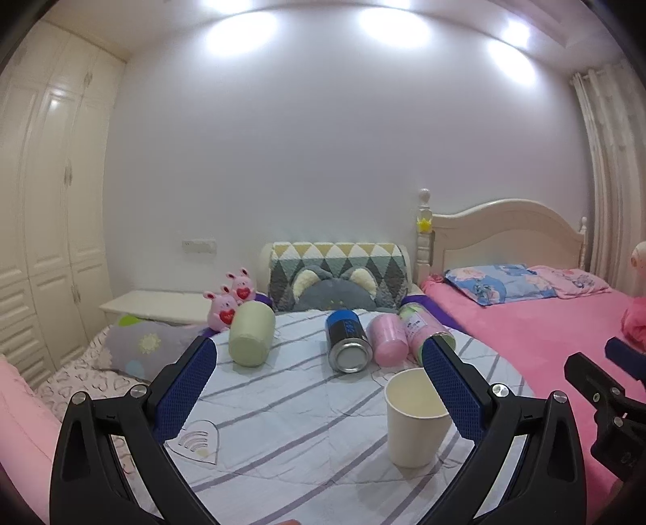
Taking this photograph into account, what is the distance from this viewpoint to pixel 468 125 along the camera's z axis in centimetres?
111.7

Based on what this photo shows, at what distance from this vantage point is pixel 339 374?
0.34 metres

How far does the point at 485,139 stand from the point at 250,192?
4.772 ft

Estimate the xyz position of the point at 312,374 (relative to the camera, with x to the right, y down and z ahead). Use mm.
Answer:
(-7, 159, 339)

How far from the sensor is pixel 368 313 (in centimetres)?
56.2

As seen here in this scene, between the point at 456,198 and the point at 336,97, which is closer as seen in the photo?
the point at 336,97

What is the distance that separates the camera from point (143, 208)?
1.33 meters

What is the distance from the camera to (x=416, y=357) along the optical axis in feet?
1.11

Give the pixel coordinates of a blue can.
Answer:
[348, 340]

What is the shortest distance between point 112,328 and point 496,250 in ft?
7.31

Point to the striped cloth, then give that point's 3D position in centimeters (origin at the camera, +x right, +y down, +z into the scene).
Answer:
(290, 428), at (-2.9, 17.9, 23.1)

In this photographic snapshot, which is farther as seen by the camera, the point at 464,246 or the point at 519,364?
the point at 464,246

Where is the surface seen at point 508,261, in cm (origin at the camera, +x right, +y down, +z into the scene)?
(123.5, -2.6, 125.8)

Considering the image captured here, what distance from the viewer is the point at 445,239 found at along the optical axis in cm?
125.3

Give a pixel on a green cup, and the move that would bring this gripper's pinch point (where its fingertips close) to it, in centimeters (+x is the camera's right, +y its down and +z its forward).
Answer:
(250,333), offset (-9.8, 6.6, 22.0)

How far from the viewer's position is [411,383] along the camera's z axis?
0.21 meters

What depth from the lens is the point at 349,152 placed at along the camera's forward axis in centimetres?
120.8

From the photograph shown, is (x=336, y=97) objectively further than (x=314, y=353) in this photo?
Yes

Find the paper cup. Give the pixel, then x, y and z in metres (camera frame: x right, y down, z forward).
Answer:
(416, 420), at (0.073, 0.114, 0.148)

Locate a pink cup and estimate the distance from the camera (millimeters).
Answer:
(389, 338), 346 millimeters

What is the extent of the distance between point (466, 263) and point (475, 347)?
1.09 meters

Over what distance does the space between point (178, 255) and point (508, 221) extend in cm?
209.4
